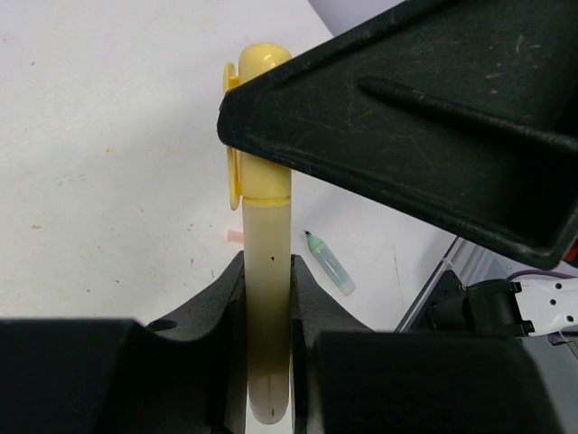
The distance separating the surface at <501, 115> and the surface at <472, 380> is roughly 6.6 centimetres.
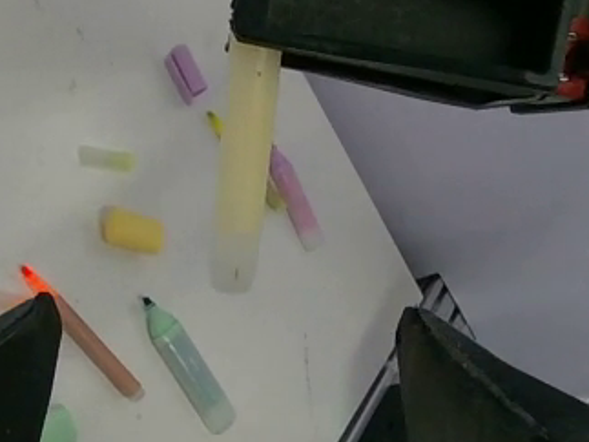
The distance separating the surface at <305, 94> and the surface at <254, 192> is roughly 54.4 centimetres.
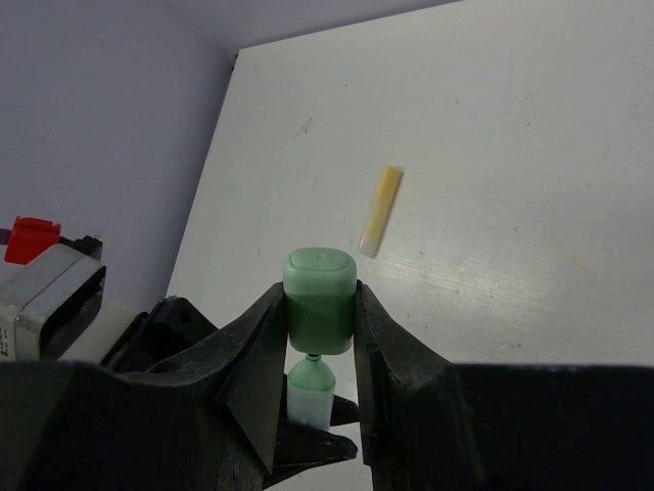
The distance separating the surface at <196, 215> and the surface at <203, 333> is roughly 58.6 centimetres.
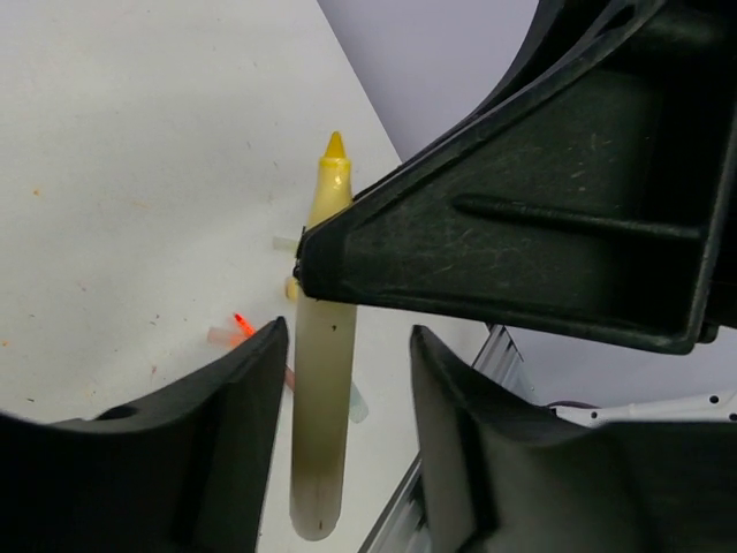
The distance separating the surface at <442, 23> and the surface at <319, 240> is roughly 67.6 centimetres.
